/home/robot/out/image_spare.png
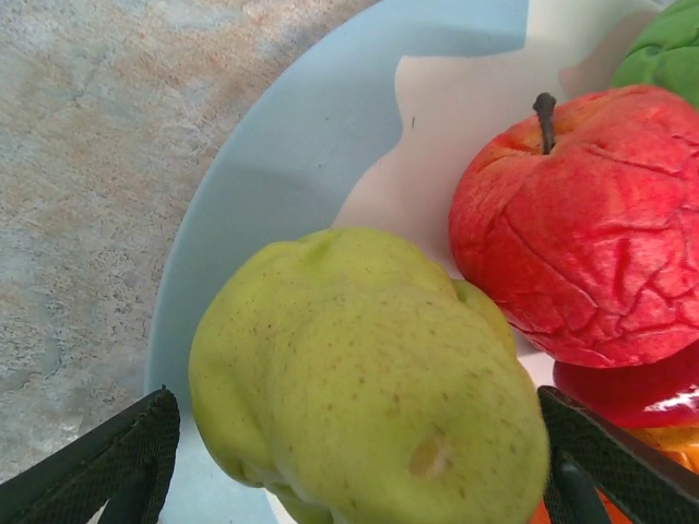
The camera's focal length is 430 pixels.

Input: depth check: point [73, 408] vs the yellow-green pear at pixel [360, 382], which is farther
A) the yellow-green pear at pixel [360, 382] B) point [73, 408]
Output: B
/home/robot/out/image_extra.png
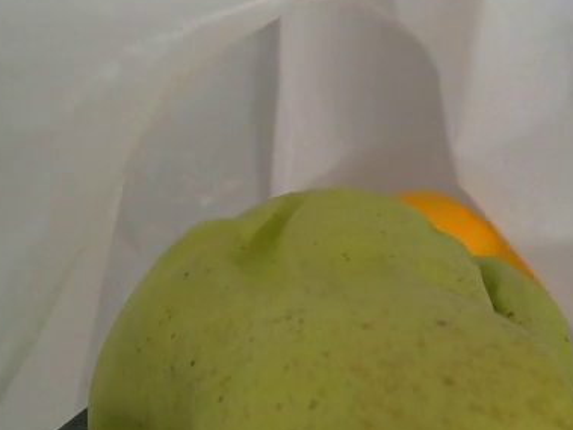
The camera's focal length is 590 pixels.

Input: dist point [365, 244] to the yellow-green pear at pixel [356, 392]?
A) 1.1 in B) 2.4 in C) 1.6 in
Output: A
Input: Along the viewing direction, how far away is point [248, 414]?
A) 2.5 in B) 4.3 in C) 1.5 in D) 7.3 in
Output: A
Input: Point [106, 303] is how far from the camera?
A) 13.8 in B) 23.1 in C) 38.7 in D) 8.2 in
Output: D
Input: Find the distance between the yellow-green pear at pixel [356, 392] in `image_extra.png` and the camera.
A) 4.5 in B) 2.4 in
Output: B
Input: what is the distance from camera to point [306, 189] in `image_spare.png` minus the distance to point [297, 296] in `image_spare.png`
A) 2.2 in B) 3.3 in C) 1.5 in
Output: C
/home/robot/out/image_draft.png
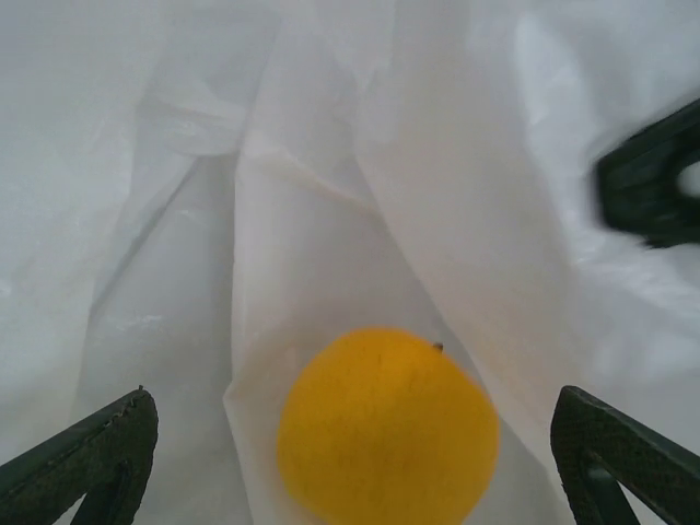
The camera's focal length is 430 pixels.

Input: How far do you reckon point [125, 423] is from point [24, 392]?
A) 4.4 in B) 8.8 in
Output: A
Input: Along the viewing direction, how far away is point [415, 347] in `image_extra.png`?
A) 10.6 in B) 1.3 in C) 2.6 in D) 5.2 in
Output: C
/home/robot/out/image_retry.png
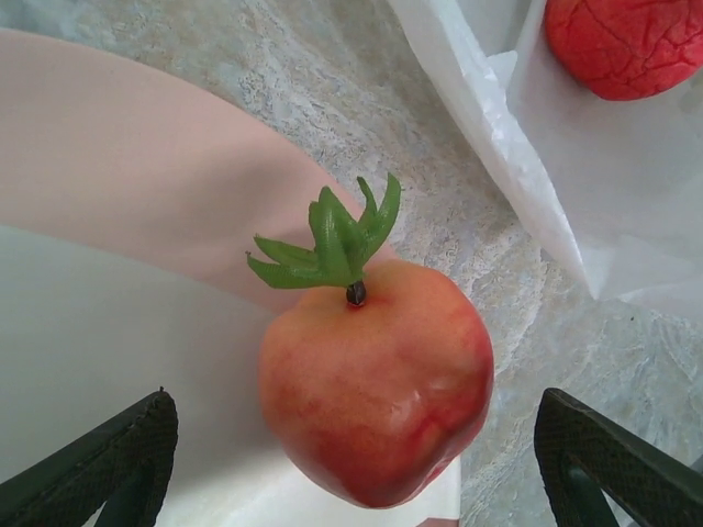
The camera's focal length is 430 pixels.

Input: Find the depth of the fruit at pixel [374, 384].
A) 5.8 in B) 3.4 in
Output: B
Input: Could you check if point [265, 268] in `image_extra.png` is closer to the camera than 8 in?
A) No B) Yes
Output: B
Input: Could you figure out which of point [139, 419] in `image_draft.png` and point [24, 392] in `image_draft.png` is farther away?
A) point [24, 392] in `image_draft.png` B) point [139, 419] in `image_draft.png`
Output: A
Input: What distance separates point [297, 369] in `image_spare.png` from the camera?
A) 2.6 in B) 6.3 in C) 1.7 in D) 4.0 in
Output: A
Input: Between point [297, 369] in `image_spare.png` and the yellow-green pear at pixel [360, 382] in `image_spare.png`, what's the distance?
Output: 0.4 in
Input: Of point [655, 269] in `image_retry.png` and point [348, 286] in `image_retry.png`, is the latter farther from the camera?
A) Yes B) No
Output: B
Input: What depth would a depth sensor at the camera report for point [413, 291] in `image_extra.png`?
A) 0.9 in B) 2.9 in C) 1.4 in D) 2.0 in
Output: B
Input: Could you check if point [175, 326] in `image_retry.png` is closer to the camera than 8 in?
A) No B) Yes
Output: B
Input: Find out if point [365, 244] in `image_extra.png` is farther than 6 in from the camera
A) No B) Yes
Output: A
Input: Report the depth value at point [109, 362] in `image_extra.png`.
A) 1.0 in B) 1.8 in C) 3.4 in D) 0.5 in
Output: C
